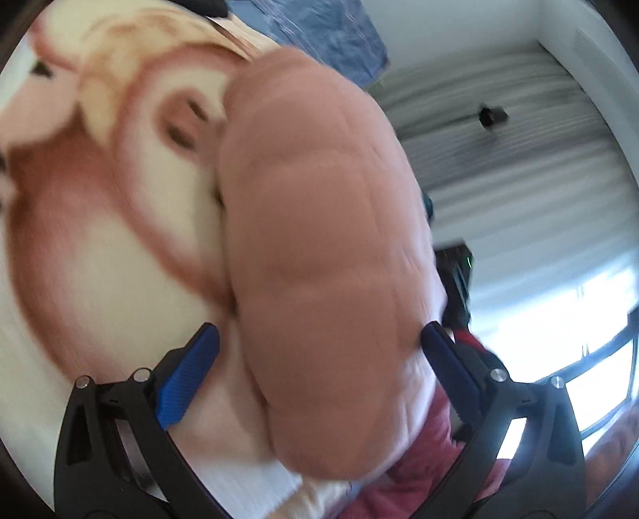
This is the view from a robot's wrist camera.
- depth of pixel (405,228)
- roughly 113 mm
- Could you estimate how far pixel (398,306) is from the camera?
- roughly 97 mm
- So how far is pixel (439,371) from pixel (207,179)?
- roughly 156 mm
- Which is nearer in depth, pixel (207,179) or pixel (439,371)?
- pixel (439,371)
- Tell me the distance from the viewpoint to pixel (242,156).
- roughly 119 mm
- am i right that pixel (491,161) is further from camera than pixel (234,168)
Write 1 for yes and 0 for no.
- 1
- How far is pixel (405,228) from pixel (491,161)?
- roughly 1322 mm
